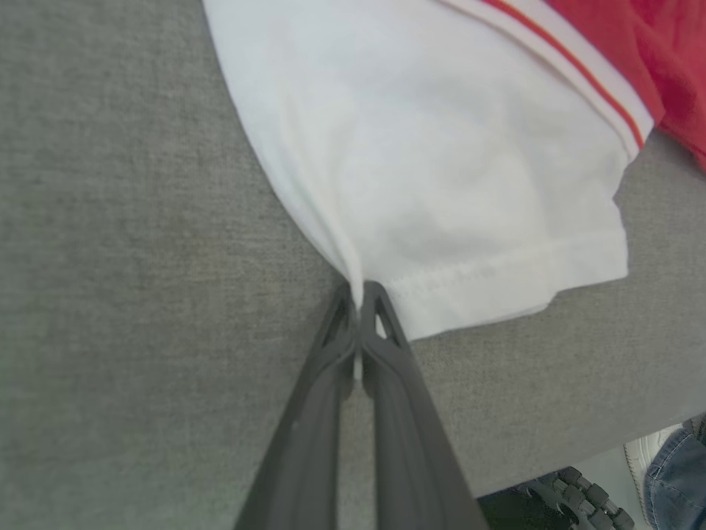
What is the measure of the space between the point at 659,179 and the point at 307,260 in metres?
0.143

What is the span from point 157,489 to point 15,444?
29 millimetres

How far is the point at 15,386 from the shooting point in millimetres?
66

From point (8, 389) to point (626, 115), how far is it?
173 mm

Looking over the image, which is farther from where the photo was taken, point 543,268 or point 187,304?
point 543,268

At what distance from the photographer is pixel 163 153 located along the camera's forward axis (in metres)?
0.073

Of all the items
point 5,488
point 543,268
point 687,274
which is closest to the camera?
point 5,488

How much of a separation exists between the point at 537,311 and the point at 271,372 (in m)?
0.085

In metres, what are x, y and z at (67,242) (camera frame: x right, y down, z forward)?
(-0.055, -0.004, 0.068)

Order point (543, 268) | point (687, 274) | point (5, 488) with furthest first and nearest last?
1. point (687, 274)
2. point (543, 268)
3. point (5, 488)

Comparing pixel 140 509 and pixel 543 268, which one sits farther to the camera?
pixel 543 268

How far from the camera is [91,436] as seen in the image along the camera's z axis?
0.236 feet

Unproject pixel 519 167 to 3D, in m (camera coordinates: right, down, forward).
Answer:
(0.049, -0.029, 0.105)

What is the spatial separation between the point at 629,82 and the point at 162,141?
137 mm

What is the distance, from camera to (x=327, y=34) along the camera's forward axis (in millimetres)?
80

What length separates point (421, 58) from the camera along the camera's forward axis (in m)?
0.086

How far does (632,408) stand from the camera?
14.8 cm

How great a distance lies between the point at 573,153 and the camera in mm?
107

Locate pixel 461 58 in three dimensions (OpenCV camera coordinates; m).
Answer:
(0.028, -0.053, 0.090)

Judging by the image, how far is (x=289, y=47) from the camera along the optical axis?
0.078 m

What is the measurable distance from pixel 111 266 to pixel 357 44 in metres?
0.073

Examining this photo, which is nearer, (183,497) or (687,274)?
(183,497)

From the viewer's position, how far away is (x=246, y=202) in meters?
0.079
